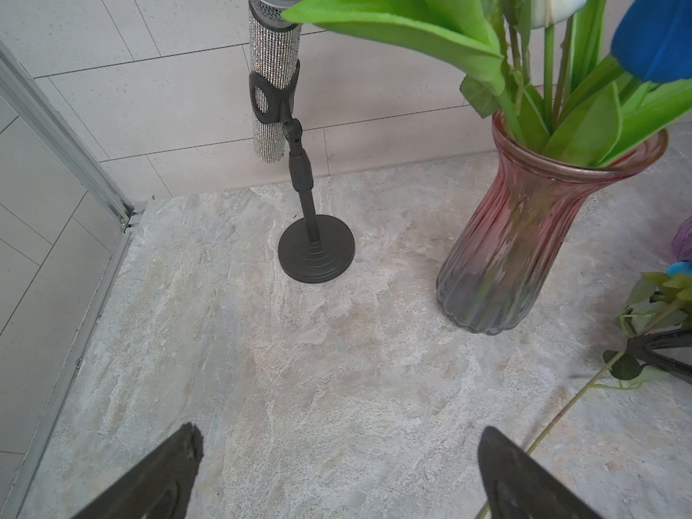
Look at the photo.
Input: To come in line with the gripper, should the black round stand at column 313, row 262 be moved right or left in this photo?
A: right
B: left
Output: A
Input: From the gripper's fingertips, is the microphone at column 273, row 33 farther than 21 inches away in a straight line?
A: No
B: Yes
Output: A
Input: is the black round stand at column 313, row 262 closer to the camera than the microphone or farther? select one please
A: farther
B: closer
Output: A
Input: Which direction on screen, down or up, brings the microphone to the pink vase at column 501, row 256?
A: up
B: down
Output: B
Input: The pink vase is the target. Does the black round stand at column 313, row 262 need to go farther from the camera or closer to it to reach it? Select one.
A: closer
B: farther
Output: A
Input: quick one: does the black round stand at column 313, row 262 move right or left to get to the pink vase?
A: left
B: right
Output: B
Input: Down or up in the picture: which way must the microphone go to end up at the black round stand at column 313, row 262?
A: up
B: down
Output: B
